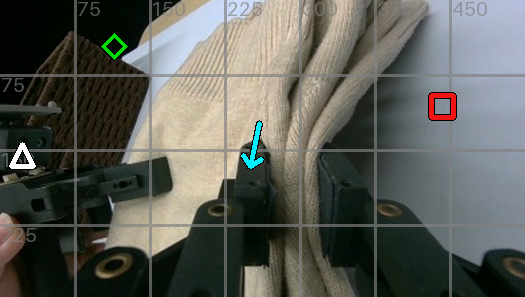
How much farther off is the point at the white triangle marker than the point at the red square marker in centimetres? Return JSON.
{"result_cm": 5.9}
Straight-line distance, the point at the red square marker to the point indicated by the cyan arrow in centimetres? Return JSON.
{"result_cm": 12.1}
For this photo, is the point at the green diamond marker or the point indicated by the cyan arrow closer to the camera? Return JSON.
{"result": "point indicated by the cyan arrow"}
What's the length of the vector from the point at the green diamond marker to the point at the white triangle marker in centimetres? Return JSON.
{"result_cm": 129.2}
